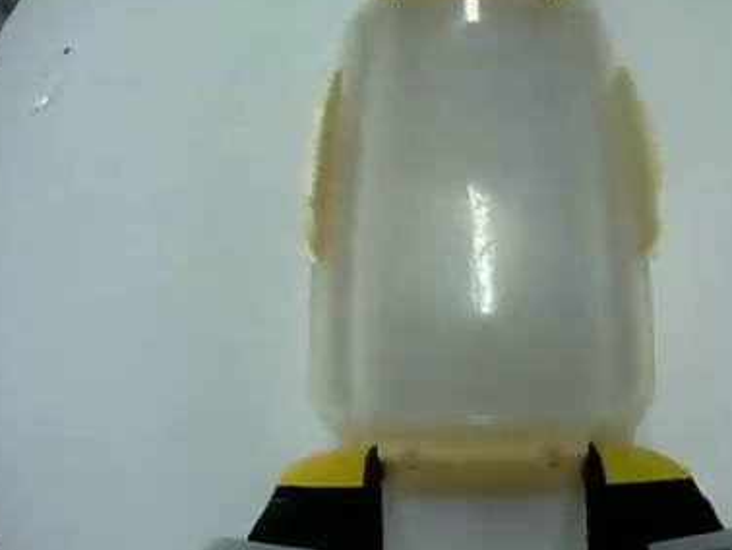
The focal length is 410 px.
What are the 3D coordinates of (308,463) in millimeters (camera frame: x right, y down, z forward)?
(-18, 49, 101)

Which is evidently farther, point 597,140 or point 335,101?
point 335,101

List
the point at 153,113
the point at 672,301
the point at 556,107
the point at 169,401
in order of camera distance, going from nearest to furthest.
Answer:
1. the point at 672,301
2. the point at 556,107
3. the point at 169,401
4. the point at 153,113

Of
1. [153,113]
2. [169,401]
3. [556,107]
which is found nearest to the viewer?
[556,107]

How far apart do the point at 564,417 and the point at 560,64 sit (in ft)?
0.443

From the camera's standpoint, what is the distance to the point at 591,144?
0.129m

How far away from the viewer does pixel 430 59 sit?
15.3cm

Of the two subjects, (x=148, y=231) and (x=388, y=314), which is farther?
(x=148, y=231)

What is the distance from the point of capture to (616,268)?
11.7cm

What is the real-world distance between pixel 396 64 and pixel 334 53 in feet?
0.103

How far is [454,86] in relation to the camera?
0.148 meters

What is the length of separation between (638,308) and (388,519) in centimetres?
11.3

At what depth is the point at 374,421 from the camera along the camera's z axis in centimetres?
12.7

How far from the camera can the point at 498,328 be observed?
120 mm

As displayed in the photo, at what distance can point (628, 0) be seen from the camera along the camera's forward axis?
0.133m

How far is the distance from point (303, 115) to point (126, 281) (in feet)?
0.379

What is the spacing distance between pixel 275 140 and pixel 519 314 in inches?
4.68

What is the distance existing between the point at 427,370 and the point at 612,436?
0.211ft

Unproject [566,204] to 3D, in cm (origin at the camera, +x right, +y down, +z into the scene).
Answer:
(6.8, -2.4, 12.7)

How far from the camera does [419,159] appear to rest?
0.146m

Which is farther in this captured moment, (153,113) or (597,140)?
(153,113)

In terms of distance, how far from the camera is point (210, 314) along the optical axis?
0.159 m

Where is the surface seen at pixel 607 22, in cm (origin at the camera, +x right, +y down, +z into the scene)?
(10.0, -11.4, 13.4)
